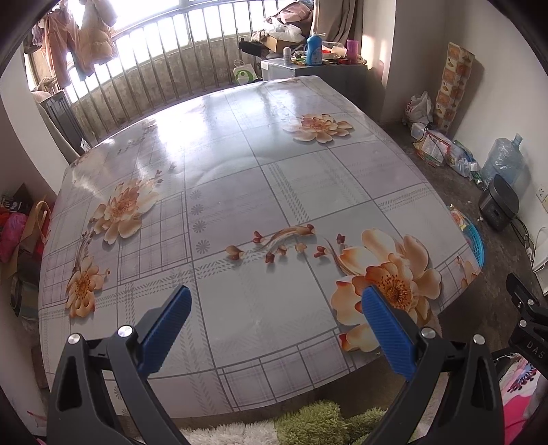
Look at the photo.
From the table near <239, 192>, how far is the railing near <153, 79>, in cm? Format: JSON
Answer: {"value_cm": 233.2}
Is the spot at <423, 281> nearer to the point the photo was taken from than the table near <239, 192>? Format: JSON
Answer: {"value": true}
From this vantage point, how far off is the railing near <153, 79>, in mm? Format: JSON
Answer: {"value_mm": 1501}
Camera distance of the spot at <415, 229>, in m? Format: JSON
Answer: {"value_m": 0.194}
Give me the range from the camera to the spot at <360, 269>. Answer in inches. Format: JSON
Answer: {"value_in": 6.9}
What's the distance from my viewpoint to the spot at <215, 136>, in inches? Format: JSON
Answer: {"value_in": 12.4}
